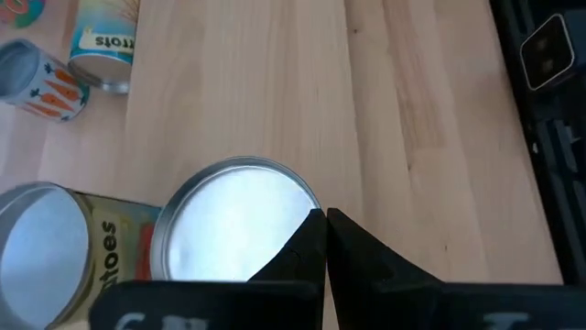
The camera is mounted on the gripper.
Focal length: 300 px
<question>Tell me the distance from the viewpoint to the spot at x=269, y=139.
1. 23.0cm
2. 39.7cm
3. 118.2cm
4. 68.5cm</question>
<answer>1</answer>
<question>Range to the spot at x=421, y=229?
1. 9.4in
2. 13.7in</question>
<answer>1</answer>
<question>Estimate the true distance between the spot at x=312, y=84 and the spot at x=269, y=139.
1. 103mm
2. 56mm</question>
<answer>2</answer>
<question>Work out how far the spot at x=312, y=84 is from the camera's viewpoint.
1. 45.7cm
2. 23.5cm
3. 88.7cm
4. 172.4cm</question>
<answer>2</answer>
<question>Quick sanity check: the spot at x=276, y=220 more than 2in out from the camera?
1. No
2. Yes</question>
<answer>2</answer>
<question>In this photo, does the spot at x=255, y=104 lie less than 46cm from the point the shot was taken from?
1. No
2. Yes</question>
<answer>2</answer>
